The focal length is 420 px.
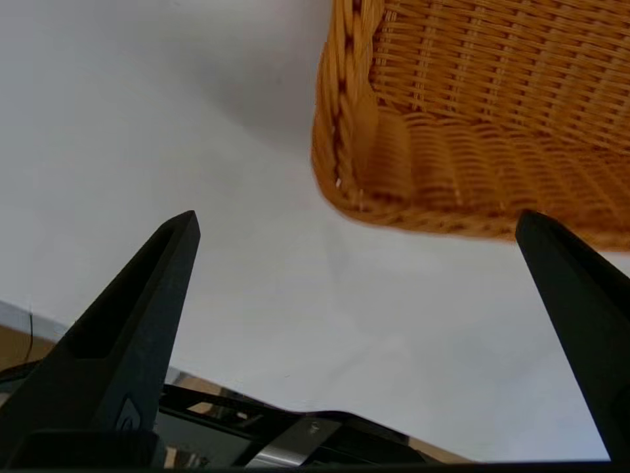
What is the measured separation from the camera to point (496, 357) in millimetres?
375

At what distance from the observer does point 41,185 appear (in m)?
0.253

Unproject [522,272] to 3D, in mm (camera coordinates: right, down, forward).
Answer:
(166, 29, 330)

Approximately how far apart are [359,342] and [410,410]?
10.7 cm

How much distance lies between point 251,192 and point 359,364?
0.589 ft

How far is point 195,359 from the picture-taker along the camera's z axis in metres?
0.332

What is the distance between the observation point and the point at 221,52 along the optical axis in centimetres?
23.0

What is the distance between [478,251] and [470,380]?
14.3cm

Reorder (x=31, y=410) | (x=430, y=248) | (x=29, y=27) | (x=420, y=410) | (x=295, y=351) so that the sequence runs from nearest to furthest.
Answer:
(x=31, y=410) → (x=29, y=27) → (x=430, y=248) → (x=295, y=351) → (x=420, y=410)

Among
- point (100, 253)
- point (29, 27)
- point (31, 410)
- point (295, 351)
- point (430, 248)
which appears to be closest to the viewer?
point (31, 410)

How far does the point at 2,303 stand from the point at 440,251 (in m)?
0.305

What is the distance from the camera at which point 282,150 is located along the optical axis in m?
0.260

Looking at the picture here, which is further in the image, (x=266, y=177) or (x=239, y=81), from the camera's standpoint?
(x=266, y=177)

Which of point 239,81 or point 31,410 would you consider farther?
point 239,81

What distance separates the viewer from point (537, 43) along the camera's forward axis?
238 mm

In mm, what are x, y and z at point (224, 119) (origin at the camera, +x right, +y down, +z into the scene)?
(-52, -67, 247)

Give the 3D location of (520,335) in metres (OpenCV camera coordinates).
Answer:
(0.182, 0.088, 0.364)

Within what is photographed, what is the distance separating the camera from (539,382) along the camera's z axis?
39.9cm

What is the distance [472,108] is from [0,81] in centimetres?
25.9

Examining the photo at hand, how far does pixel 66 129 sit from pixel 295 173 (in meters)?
0.130

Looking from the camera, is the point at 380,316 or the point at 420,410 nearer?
the point at 380,316

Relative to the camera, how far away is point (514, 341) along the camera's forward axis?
1.208 feet

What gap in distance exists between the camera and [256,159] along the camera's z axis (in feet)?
0.857
